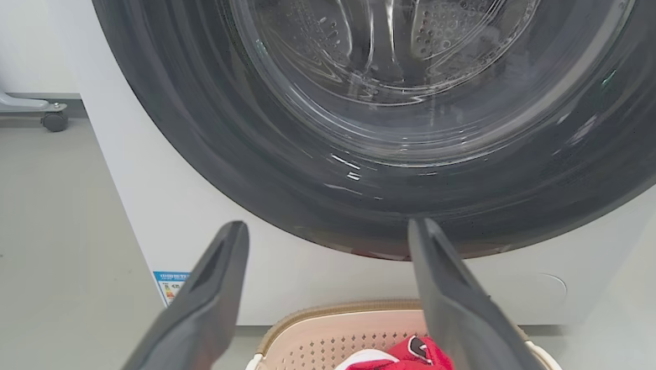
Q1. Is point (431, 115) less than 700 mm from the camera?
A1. Yes

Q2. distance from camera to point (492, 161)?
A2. 390 mm

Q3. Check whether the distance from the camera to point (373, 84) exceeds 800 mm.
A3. No

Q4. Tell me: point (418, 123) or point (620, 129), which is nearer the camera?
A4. Point (620, 129)

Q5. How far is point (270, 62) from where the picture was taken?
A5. 383 mm

